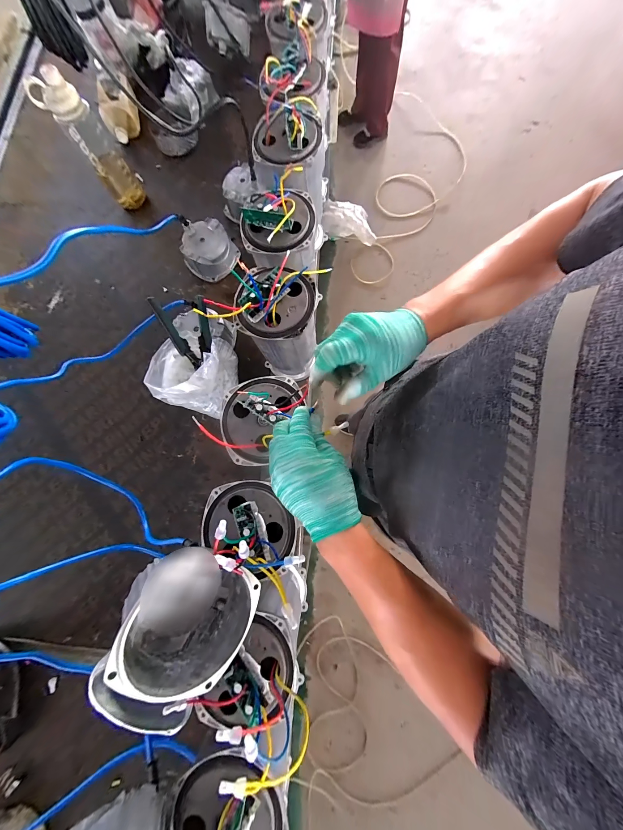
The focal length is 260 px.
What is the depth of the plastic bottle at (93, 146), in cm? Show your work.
Edges: (31, 76), (142, 206)
Physical span ≈ 43.5 cm
Span in pixels = sqrt((142 - 31)^2 + (206 - 76)^2) = 171 px
Distance = focal length * physical span / span in pixels = 260 * 43.5 / 171 = 66.1 cm
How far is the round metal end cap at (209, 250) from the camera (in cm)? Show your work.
Edges: (189, 222), (225, 278)
Physical span ≈ 17.3 cm
Span in pixels = sqrt((225 - 189)^2 + (278 - 222)^2) = 67 px
Distance = focal length * physical span / span in pixels = 260 * 17.3 / 67 = 67.1 cm
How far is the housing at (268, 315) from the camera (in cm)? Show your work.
Edges: (205, 301), (321, 301)
Physical span ≈ 23.2 cm
Span in pixels = 321 - 205 = 116 px
Distance = focal length * physical span / span in pixels = 260 * 23.2 / 116 = 52.0 cm
